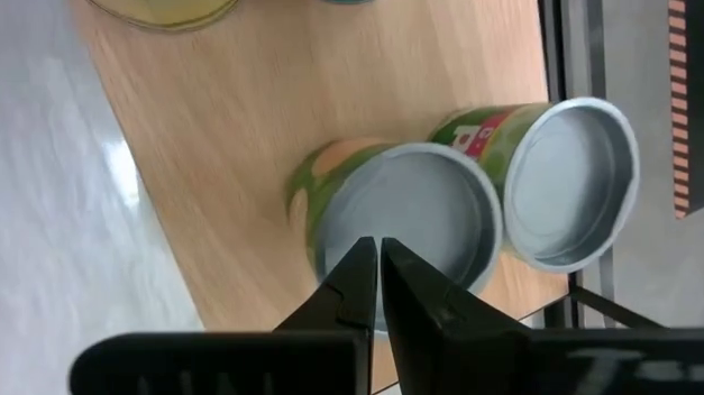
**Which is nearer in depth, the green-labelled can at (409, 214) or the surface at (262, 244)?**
The green-labelled can at (409, 214).

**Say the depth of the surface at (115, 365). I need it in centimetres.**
3.7 cm from the camera.

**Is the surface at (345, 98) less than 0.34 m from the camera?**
Yes

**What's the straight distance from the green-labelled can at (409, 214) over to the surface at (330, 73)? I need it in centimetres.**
I get 7.3 cm.

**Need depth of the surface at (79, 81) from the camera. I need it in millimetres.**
The camera is 160 mm from the surface at (79, 81).

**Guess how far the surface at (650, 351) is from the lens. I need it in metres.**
It's 0.037 m away.

